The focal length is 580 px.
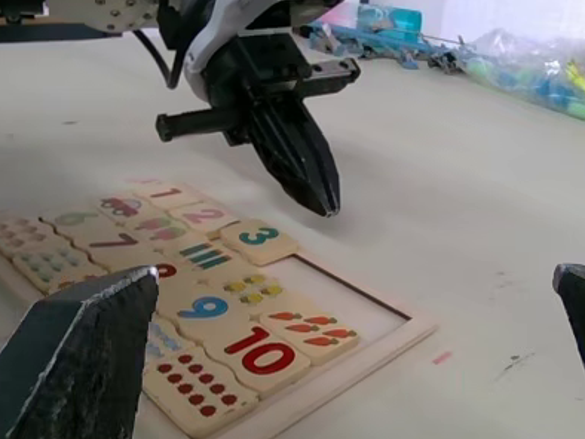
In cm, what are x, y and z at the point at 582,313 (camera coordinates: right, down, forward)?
(4.7, 1.5, 9.2)

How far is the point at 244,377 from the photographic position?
203 mm

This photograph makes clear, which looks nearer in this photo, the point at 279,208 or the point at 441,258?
the point at 441,258

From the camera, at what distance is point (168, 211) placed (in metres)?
0.328

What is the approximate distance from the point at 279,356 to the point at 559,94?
554 millimetres

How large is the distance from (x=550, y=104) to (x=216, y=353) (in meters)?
0.571

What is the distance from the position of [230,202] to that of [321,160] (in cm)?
7.4

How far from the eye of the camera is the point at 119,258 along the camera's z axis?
277mm

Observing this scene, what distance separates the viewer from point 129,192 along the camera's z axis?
349 millimetres

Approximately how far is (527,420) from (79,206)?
25.1 cm

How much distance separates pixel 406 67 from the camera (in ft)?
2.637

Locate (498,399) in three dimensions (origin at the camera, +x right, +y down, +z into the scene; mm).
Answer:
(76, 67, 212)

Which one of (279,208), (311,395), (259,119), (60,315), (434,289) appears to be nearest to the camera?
(60,315)

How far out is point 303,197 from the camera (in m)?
0.314

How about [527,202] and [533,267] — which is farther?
[527,202]

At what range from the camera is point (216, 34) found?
310 mm

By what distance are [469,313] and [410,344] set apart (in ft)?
0.144

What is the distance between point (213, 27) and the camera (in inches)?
12.26

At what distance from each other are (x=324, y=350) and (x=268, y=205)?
15.2 cm

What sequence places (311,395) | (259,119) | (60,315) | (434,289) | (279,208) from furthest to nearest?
(279,208) → (259,119) → (434,289) → (311,395) → (60,315)

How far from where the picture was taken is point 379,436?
190 millimetres

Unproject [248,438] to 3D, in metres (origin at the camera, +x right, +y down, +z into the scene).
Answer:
(-0.014, 0.070, 0.183)

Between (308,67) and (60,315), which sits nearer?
(60,315)
